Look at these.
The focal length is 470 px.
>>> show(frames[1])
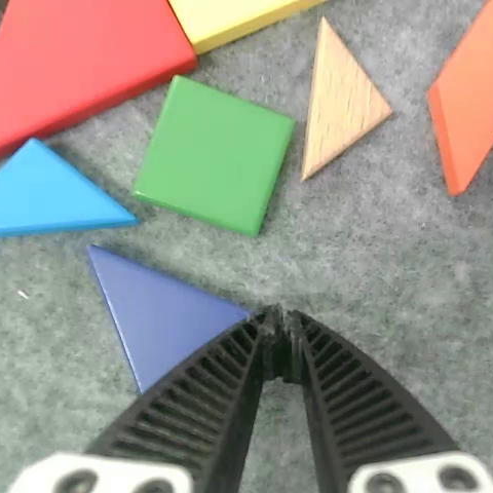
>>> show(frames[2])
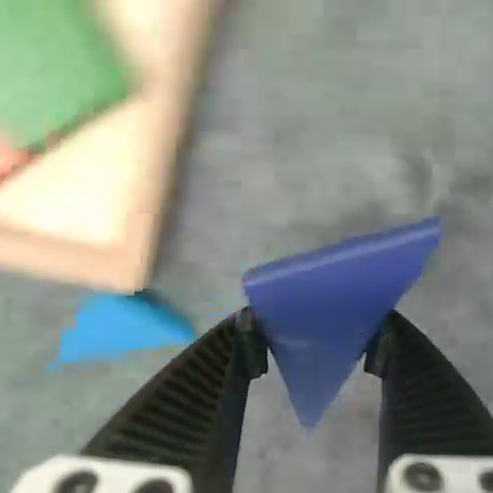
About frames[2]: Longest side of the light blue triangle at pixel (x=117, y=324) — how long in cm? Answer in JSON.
{"value_cm": 4.0}

